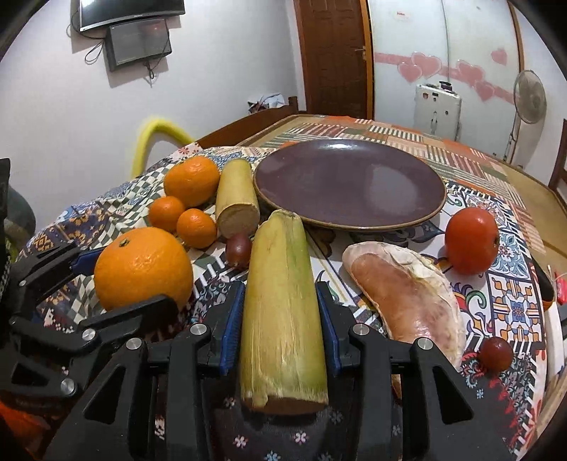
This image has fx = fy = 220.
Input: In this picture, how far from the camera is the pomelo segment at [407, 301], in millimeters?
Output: about 97 millimeters
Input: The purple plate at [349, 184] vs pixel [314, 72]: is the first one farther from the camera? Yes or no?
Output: no
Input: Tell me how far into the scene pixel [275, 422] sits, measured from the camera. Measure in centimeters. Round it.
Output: about 7 centimeters
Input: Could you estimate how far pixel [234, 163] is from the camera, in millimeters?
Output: about 223 millimeters
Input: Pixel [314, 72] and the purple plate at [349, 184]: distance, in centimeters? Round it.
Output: about 274 centimeters
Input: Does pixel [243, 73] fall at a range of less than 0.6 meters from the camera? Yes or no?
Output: no
